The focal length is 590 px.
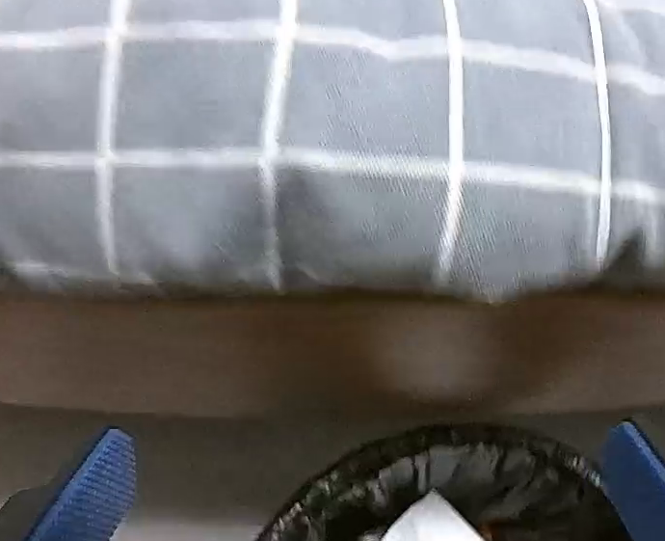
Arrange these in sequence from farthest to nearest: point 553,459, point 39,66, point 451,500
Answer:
point 451,500 > point 553,459 > point 39,66

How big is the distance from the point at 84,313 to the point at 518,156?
0.18 metres

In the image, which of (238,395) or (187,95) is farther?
(238,395)

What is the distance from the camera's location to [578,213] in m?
0.16

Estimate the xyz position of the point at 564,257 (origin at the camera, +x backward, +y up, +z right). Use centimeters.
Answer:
(-16.4, 0.4, 6.7)

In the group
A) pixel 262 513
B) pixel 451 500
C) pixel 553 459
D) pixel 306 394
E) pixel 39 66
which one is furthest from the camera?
pixel 262 513

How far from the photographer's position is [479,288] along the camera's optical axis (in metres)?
0.17

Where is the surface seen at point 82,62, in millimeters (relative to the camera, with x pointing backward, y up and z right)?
(-153, 60, -73)

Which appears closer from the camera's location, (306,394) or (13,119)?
(13,119)

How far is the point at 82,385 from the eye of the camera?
31.8 cm

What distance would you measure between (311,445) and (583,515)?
1.029 feet

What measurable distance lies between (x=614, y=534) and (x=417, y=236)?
32.1 cm

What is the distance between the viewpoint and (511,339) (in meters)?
0.27

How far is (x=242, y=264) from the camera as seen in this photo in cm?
17.2

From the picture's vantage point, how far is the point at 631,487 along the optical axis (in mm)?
97

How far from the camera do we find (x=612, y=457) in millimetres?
106

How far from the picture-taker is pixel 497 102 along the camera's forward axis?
0.16m

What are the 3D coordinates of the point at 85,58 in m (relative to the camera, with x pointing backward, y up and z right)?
(-0.153, 0.061, -0.072)

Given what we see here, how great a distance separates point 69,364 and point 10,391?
86mm

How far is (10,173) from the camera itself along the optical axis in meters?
0.16

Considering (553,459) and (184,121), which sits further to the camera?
(553,459)

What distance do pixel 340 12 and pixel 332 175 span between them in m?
0.05

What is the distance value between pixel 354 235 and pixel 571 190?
0.208 ft
